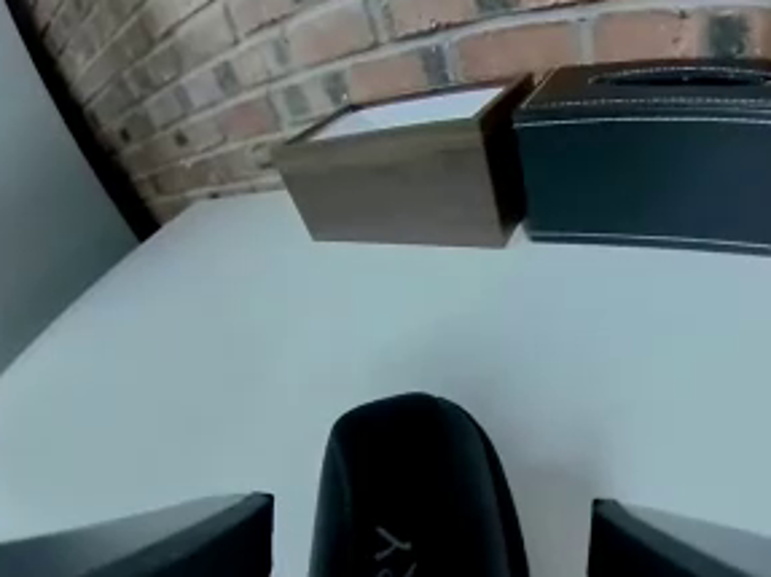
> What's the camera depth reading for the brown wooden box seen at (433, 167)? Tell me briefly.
Somewhere near 27.2 cm.
